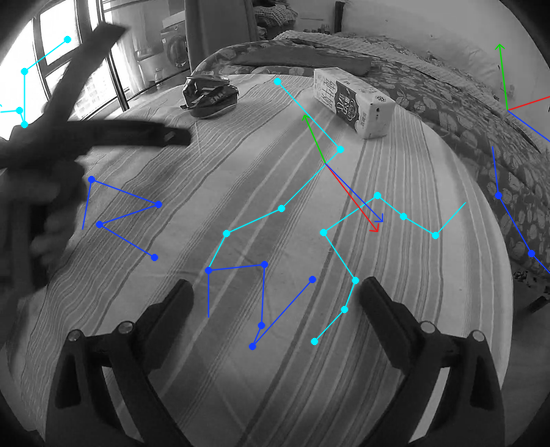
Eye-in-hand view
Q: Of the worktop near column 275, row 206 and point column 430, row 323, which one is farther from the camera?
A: worktop near column 275, row 206
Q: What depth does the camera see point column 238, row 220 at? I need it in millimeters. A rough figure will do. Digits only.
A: 138
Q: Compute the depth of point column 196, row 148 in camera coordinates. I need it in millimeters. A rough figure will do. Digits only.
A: 194
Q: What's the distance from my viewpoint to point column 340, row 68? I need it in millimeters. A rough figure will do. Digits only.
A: 358
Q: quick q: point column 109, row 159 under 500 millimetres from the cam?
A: yes
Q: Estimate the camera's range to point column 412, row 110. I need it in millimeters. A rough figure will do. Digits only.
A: 292
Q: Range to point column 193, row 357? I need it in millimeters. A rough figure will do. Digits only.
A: 88
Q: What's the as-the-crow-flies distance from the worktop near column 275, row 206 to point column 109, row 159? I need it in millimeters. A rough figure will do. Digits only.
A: 236
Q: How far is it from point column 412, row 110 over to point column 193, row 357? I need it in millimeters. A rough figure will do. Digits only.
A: 467
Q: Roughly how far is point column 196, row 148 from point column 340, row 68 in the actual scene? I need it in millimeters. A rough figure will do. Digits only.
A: 395
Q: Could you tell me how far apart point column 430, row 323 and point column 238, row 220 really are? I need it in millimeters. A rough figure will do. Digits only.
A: 125
